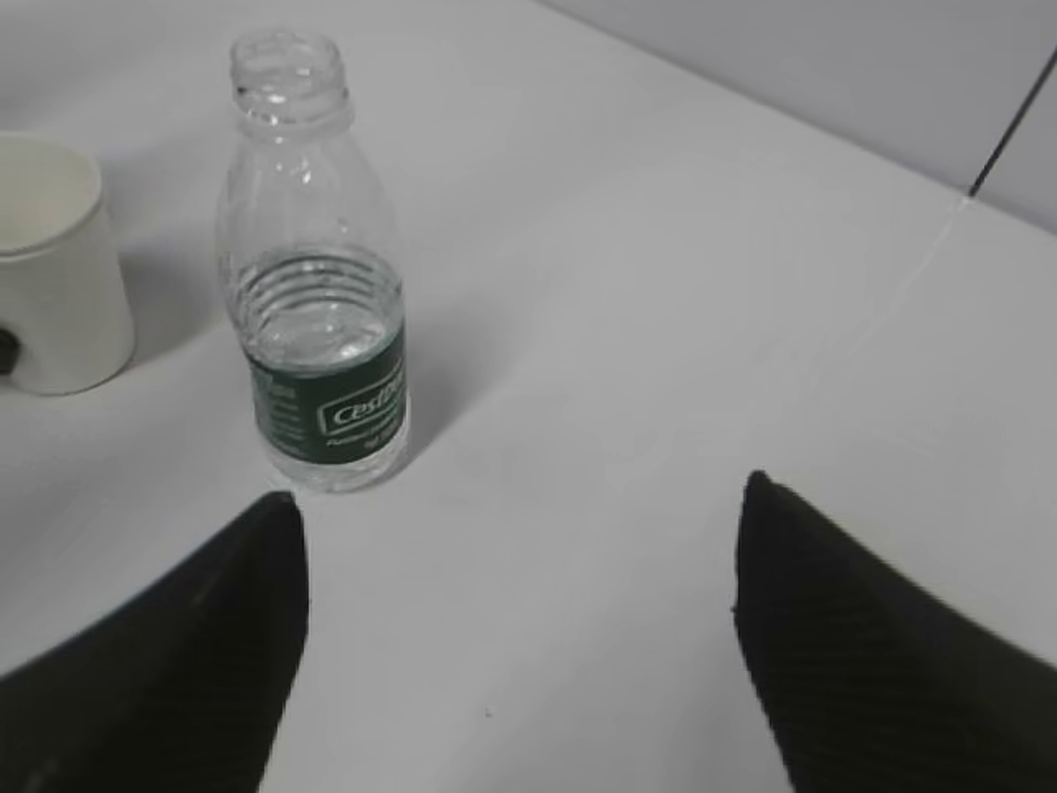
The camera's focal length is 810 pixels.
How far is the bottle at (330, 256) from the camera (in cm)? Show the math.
Actual size: about 5.3 cm
Endpoints: (219, 271), (393, 249)
Size in pixels = sqrt((393 - 219)^2 + (271 - 249)^2) = 175 px
Depth = focal length * actual size / size in pixels = 810 * 5.3 / 175 = 24.5 cm
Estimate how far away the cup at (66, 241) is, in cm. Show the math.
Actual size: about 10.0 cm
Endpoints: (66, 147), (66, 392)
Size in pixels = 392 - 147 = 245 px
Depth = focal length * actual size / size in pixels = 810 * 10.0 / 245 = 33.1 cm
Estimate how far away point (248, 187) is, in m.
0.233
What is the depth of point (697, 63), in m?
0.572
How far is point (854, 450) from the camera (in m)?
0.362
